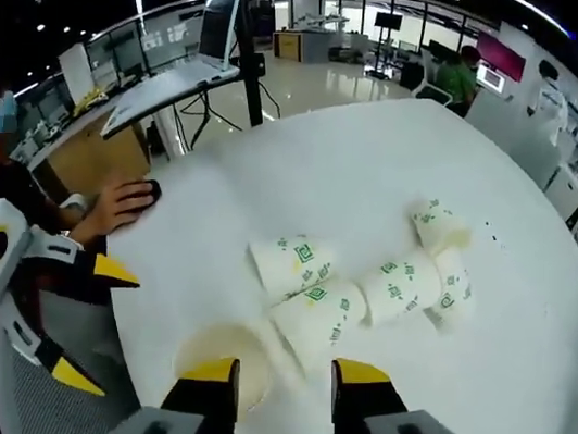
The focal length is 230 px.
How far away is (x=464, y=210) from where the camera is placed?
0.346 m

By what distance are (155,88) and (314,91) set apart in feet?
9.136

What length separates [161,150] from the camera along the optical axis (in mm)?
1831

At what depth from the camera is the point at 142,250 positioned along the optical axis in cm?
29.5

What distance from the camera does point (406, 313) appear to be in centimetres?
20.0

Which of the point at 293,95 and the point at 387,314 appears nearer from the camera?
the point at 387,314

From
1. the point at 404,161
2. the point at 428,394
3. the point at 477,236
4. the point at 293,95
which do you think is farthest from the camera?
the point at 293,95

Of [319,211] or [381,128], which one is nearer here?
[319,211]

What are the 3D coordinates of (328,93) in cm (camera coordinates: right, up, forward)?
(52.4, 167.1, 270.6)

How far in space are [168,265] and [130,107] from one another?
0.334m

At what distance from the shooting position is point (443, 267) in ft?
0.651

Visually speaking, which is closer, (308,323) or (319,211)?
(308,323)

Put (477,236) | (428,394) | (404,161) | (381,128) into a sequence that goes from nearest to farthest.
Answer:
(428,394) < (477,236) < (404,161) < (381,128)

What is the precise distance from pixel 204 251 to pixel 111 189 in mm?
217

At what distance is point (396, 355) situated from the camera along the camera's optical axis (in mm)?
201

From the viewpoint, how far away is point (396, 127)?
0.531 metres

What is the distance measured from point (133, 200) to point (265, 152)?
25.9cm

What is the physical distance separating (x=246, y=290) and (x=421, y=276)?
195mm

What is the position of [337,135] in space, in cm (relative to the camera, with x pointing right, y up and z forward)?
(10.6, 18.4, 48.0)

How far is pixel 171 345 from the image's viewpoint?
20.9 centimetres

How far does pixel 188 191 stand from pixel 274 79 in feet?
11.312

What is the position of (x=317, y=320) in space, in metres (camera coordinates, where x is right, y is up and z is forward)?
(0.024, -0.084, 0.173)

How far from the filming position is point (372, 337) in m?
0.217
